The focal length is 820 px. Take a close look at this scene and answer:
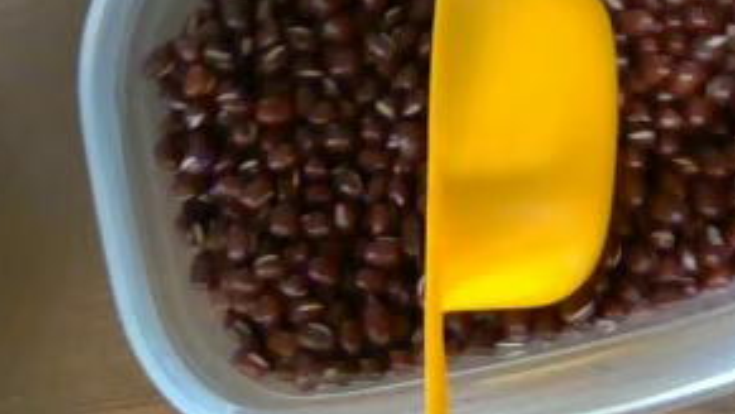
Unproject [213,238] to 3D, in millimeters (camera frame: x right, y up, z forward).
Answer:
(-33, -7, 186)

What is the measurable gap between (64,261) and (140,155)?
0.125m

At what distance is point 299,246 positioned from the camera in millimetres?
180

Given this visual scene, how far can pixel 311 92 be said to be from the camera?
0.601 feet

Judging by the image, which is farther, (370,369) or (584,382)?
(370,369)

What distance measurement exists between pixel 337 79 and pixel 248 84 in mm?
20

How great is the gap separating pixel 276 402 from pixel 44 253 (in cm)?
16.5

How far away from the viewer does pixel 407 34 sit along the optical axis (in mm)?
178

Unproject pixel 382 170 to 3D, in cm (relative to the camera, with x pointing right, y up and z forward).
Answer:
(0.4, 0.8, 17.7)

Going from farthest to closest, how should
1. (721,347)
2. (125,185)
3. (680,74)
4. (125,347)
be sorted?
(125,347), (125,185), (680,74), (721,347)

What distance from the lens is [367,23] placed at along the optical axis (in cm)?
18.3

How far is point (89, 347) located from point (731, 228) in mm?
214

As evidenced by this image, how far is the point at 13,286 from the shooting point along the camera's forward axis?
304 mm

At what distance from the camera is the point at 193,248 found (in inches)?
7.30

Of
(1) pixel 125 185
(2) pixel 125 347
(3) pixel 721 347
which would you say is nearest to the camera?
(3) pixel 721 347

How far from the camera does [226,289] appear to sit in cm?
18.1

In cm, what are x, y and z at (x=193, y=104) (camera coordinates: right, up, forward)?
(-3.8, 2.2, 18.7)

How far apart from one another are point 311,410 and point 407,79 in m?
0.071

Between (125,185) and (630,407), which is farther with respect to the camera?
(125,185)

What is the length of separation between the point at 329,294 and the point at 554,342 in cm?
4.9

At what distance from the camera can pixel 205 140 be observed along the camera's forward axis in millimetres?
187

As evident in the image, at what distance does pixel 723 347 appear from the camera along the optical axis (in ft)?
0.386

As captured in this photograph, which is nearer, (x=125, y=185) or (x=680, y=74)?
(x=680, y=74)
